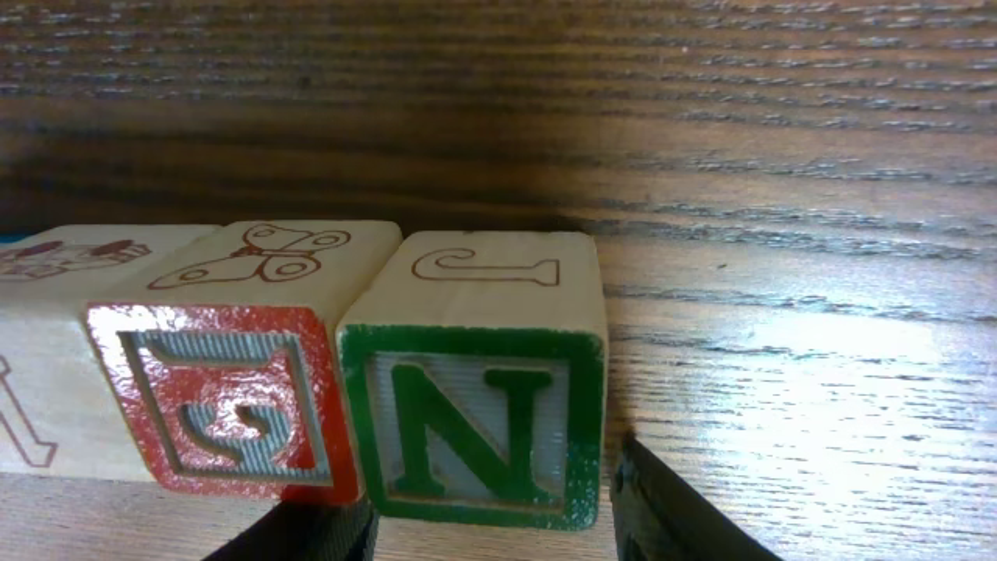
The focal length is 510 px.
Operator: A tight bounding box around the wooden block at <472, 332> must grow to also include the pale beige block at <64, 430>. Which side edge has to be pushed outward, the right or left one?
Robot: left
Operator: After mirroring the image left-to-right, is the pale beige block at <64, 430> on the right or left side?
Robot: right
